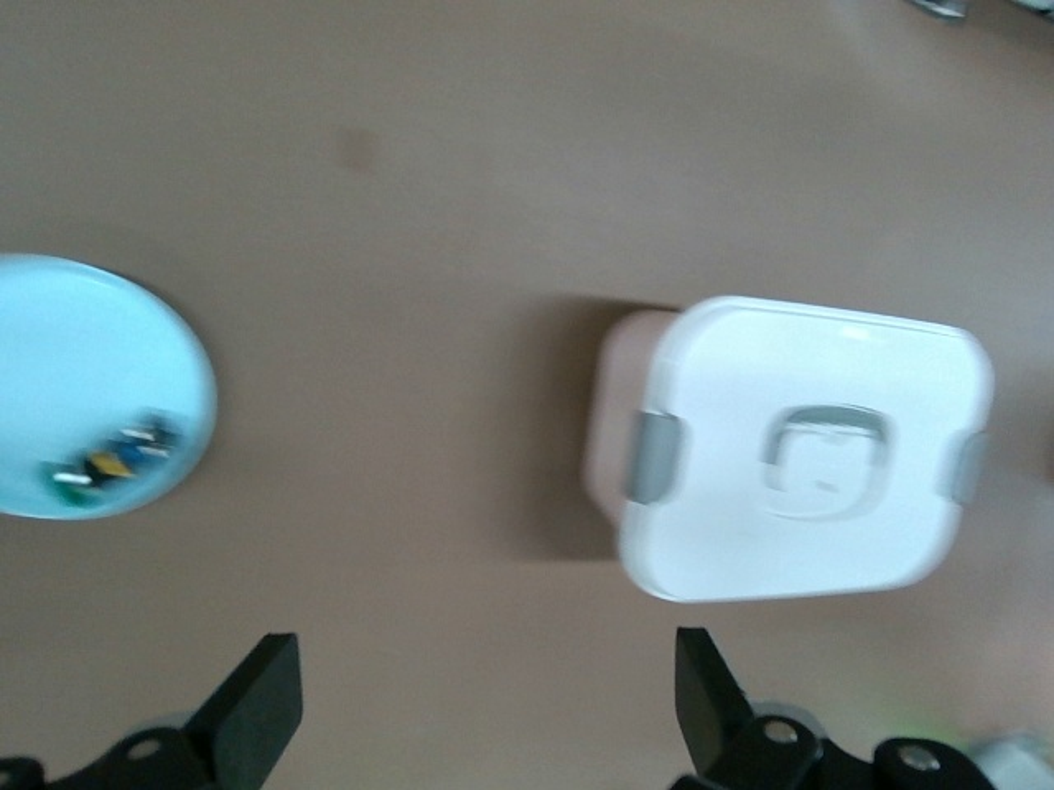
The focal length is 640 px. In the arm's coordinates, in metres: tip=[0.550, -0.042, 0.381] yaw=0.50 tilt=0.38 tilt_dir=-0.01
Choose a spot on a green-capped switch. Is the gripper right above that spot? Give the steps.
Green-capped switch: pixel (78, 481)
Going straight down, the gripper lands at: (361, 362)
Offset right in the picture ≈ -0.201 m
Offset up in the picture ≈ -0.060 m
Picture right, in the arm's axes = (cos(yaw), sin(yaw)) = (cos(0.50), sin(0.50)) = (0.878, 0.479)
Picture up, in the arm's axes = (-sin(yaw), cos(yaw)) = (-0.479, 0.878)
Move = offset right × picture right + offset up × picture up = -0.201 × (0.878, 0.479) + (-0.060) × (-0.479, 0.878) = (-0.148, -0.149) m
Goal = tip + move = (0.550, -0.042) + (-0.148, -0.149) = (0.402, -0.191) m
Distance to move = √((-0.148)² + (-0.149)²) = 0.210 m
Lined up (within 0.02 m)? 0.210 ≥ 0.02, so no
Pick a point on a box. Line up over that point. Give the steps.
Box: pixel (806, 450)
Going straight down, the gripper lands at: (361, 362)
Offset right in the picture ≈ 0.315 m
Offset up in the picture ≈ -0.067 m
Picture right, in the arm's axes = (cos(yaw), sin(yaw)) = (cos(0.50), sin(0.50)) = (0.878, 0.479)
Picture up, in the arm's axes = (-sin(yaw), cos(yaw)) = (-0.479, 0.878)
Move = offset right × picture right + offset up × picture up = 0.315 × (0.878, 0.479) + (-0.067) × (-0.479, 0.878) = (0.309, 0.092) m
Goal = tip + move = (0.550, -0.042) + (0.309, 0.092) = (0.859, 0.050) m
Distance to move = √(0.309² + 0.092²) = 0.322 m
Lined up before the move (within 0.02 m)? 0.322 ≥ 0.02, so no
